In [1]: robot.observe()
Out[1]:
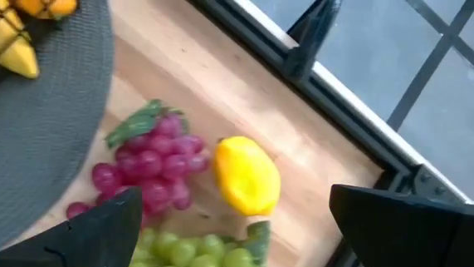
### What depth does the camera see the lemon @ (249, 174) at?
roughly 208 mm

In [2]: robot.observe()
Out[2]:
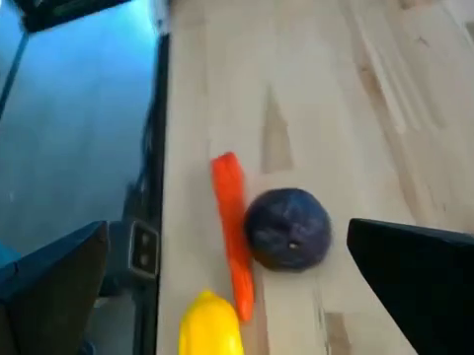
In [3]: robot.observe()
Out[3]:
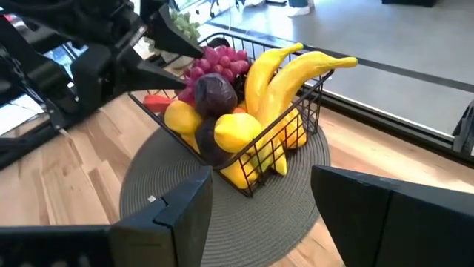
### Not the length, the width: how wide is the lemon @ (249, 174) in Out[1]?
roughly 54 mm

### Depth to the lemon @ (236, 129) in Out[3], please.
roughly 271 mm

